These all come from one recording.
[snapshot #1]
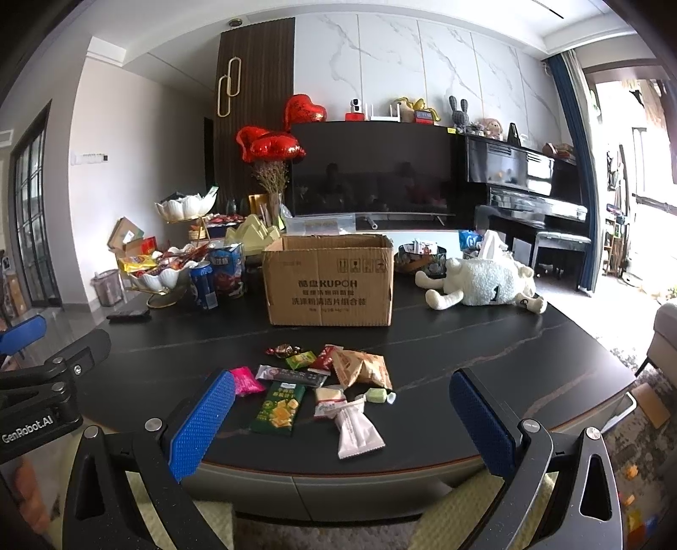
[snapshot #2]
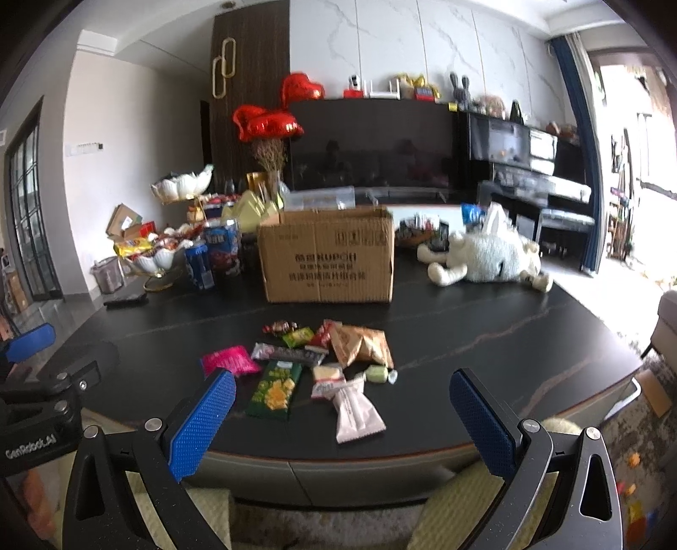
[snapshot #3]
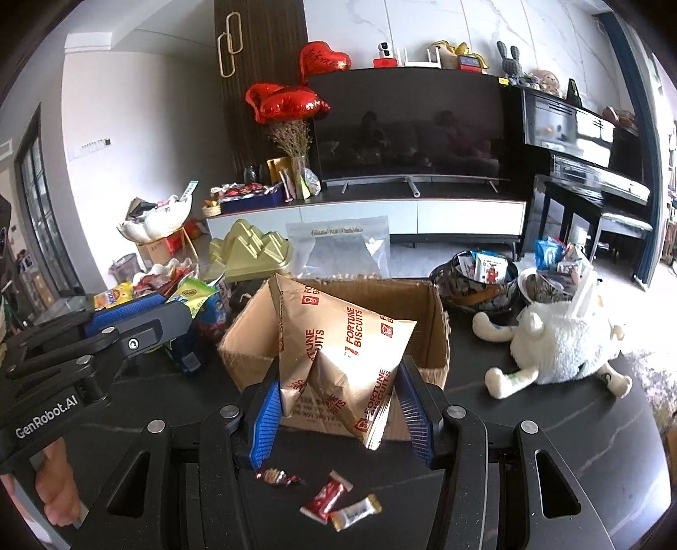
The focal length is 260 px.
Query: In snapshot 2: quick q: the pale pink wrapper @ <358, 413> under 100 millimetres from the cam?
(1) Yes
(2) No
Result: 2
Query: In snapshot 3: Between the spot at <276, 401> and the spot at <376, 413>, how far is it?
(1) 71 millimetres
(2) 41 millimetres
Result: 2
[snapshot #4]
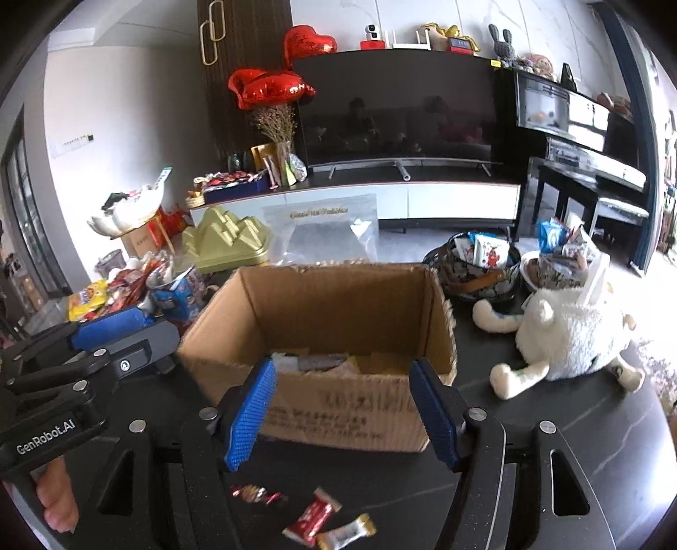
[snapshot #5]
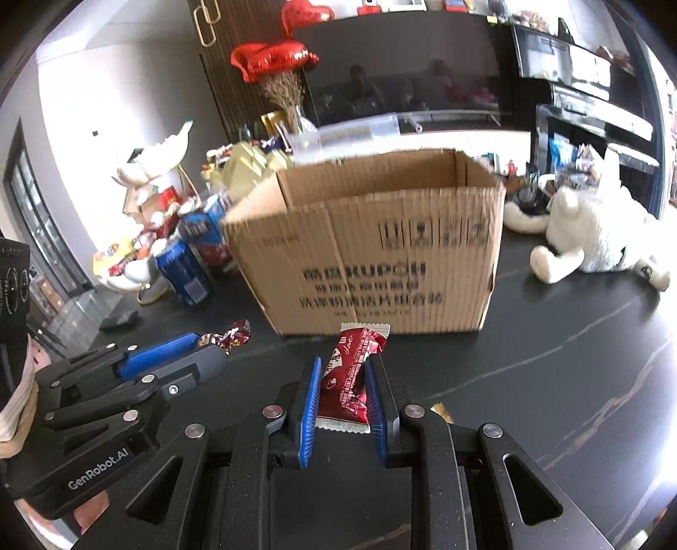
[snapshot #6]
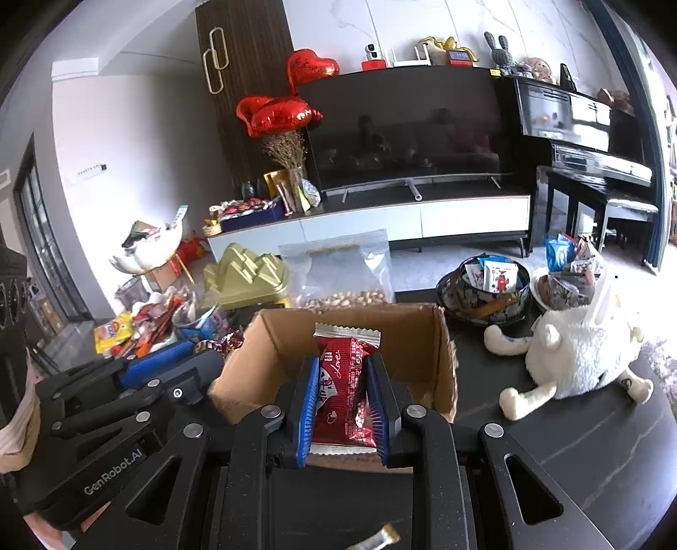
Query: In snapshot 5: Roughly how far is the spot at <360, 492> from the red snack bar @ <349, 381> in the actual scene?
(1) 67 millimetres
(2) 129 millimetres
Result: 2
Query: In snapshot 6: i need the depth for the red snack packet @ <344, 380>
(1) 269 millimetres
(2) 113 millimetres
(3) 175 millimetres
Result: 2
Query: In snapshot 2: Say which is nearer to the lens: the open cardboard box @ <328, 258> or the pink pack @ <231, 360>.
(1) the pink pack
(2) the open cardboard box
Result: 1
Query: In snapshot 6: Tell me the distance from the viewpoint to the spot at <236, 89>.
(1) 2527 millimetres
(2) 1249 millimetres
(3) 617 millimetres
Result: 2
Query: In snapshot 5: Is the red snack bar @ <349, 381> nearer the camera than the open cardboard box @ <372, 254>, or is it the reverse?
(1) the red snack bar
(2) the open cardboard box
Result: 1
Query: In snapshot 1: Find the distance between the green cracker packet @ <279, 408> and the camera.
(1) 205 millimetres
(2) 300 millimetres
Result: 2
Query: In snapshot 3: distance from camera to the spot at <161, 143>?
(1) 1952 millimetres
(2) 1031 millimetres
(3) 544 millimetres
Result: 1
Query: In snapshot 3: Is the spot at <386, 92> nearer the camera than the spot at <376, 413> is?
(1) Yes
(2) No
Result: 2
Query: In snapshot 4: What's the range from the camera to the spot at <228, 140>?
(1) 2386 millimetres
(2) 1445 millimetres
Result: 2
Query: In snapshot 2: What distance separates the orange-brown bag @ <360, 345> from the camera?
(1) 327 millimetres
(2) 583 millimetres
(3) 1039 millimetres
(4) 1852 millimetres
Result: 1
